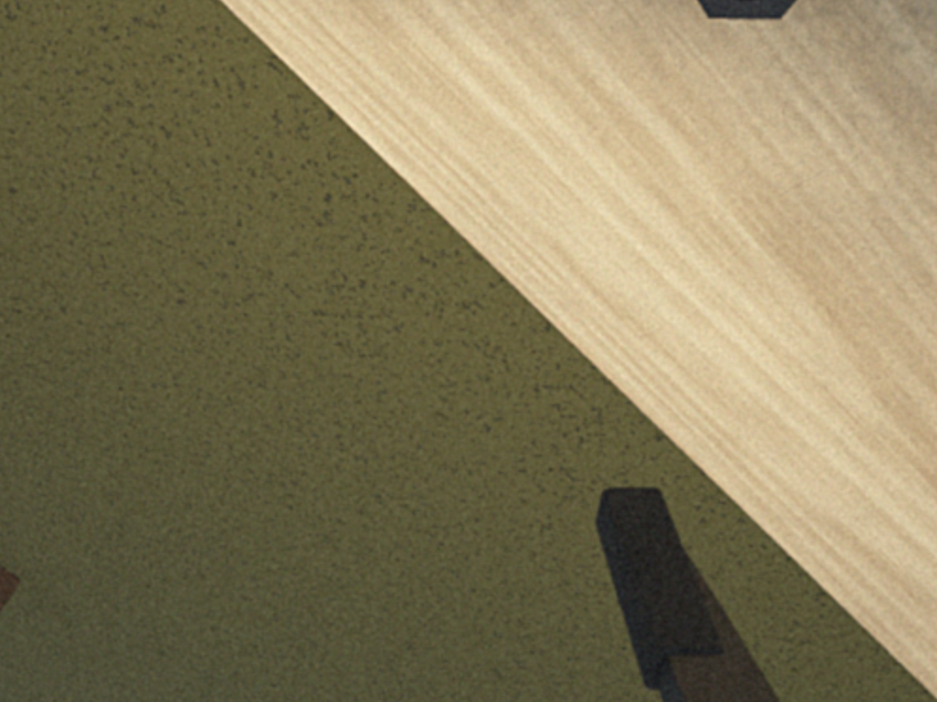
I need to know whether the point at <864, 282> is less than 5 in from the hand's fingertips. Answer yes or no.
No.
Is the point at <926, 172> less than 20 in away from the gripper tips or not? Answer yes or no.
Yes.
